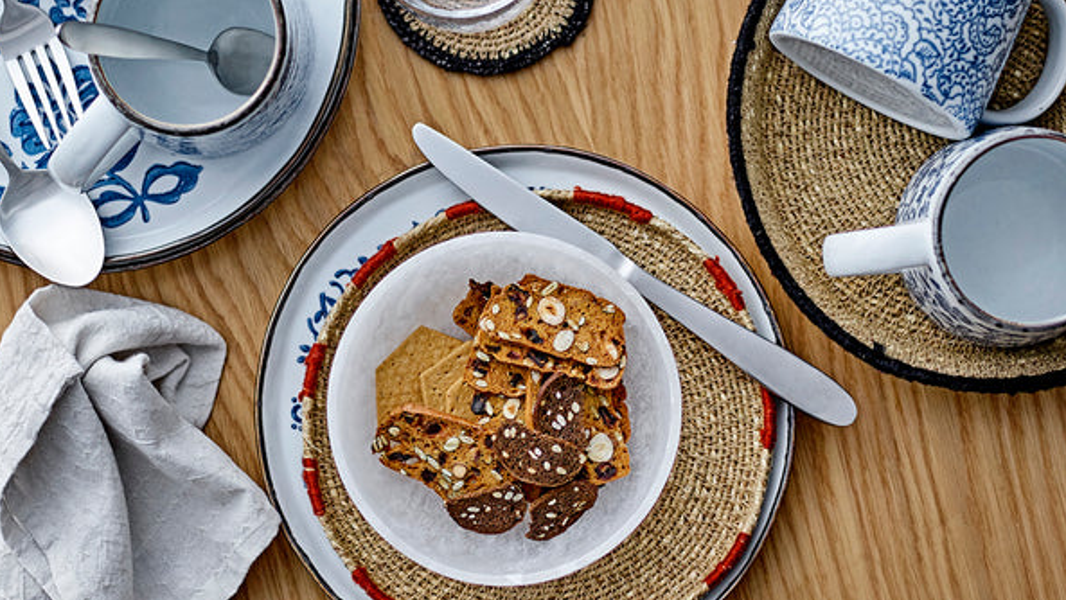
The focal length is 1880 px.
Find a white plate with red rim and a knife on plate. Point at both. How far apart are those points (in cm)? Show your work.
White plate with red rim: at (328, 291), depth ≈ 86.8 cm
Knife on plate: at (648, 286), depth ≈ 84.2 cm
Offset across the image ≈ 14.5 cm
Depth offset = 86.8 − 84.2 = 2.6 cm
Straight-line distance = √(offset across the image² + depth offset²) = √(14.5² + 2.6²) = 14.7 cm
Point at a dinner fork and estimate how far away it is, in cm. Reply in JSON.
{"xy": [17, 18], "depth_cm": 85.5}
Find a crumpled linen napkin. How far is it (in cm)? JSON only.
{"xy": [105, 521], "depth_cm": 85.0}
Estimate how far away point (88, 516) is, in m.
0.855
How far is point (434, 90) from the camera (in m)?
0.865
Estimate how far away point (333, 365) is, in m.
0.844
